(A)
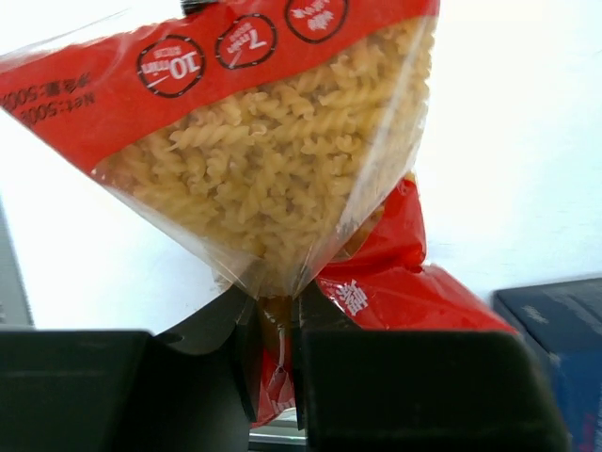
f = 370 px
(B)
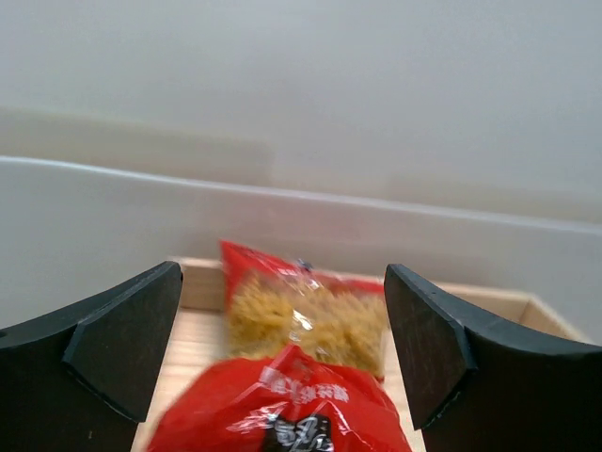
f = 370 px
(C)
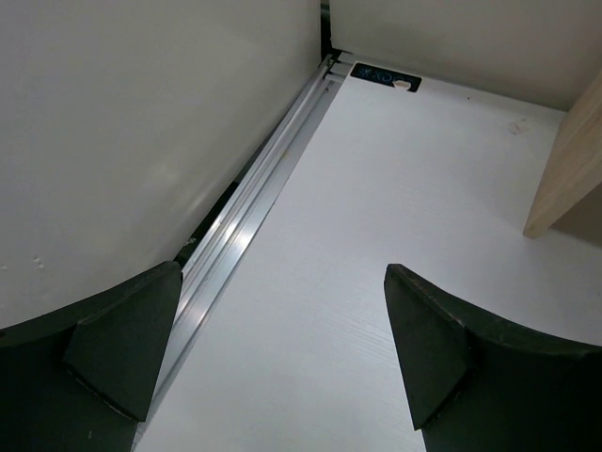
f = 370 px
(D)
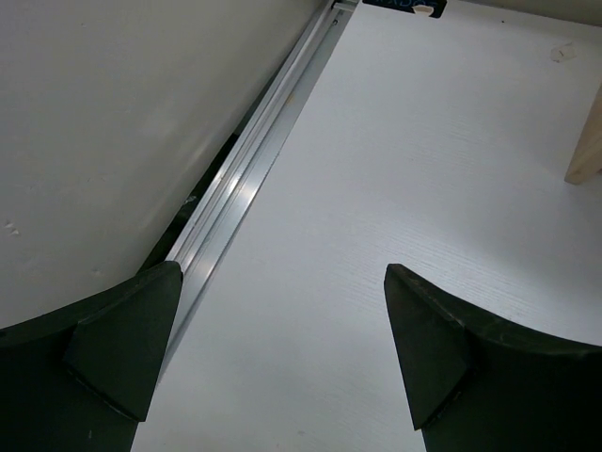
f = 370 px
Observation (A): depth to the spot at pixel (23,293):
30.5 centimetres.
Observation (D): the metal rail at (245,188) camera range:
45.3 centimetres.
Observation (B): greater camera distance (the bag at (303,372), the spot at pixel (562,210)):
The spot at pixel (562,210).
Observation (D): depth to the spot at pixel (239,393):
37.0 centimetres.
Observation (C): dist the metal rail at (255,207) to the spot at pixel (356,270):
16.8 centimetres.
